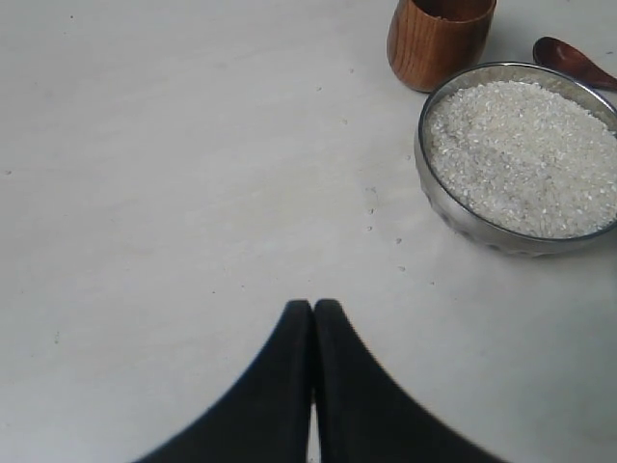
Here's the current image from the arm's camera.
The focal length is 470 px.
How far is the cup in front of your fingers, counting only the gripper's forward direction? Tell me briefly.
27.0 centimeters along the approach axis.
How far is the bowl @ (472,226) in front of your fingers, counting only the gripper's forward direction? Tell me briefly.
16.3 centimeters along the approach axis.
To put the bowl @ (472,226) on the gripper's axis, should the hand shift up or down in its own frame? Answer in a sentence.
Move down.
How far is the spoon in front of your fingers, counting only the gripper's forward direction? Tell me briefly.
35.5 centimeters along the approach axis.
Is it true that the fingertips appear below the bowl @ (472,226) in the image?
Yes.
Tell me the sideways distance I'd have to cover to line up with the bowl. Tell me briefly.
About 9.8 centimeters to the right, I think.
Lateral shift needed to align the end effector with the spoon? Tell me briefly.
Around 22.1 centimeters to the right.
